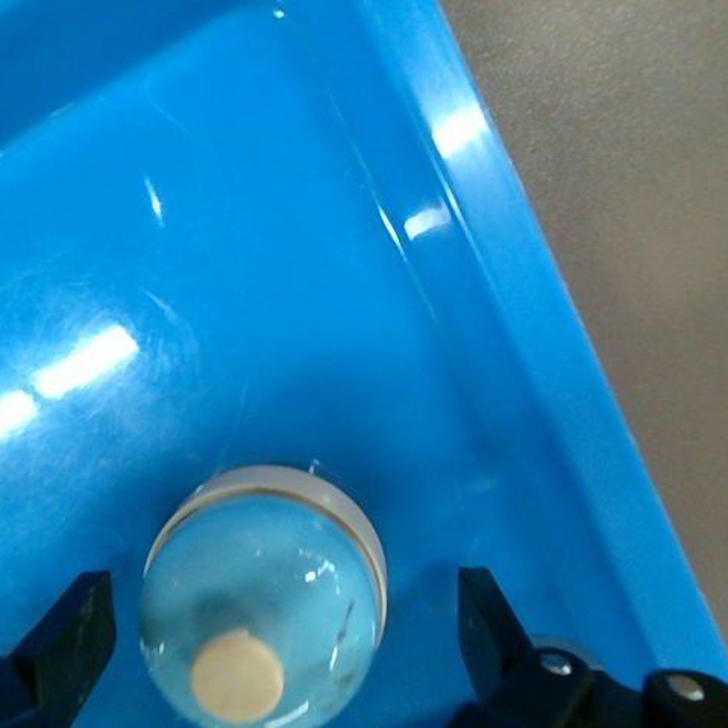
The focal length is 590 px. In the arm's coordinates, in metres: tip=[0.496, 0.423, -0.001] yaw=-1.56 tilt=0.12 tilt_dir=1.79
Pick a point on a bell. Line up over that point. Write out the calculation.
Bell: at (263, 590)
Spot straight below the gripper: (285, 580)
Error right in the picture ≈ 0.002 m
Error up in the picture ≈ 0.018 m
Picture right, in the arm's axes = (cos(yaw), sin(yaw)) = (cos(-1.56), sin(-1.56)) = (0.011, -1.000)
Picture up, in the arm's axes = (-sin(yaw), cos(yaw)) = (1.000, 0.011)
Move = error right * picture right + error up * picture up = 0.002 * (0.011, -1.000) + 0.018 * (1.000, 0.011) = (0.018, -0.002) m
New position = tip + move = (0.496, 0.423) + (0.018, -0.002) = (0.514, 0.421) m
Length of the move = sqrt(0.018^2 + (-0.002)^2) = 0.018 m
Lined up before moving (within 0.02 m)? 0.018 < 0.02, so yes
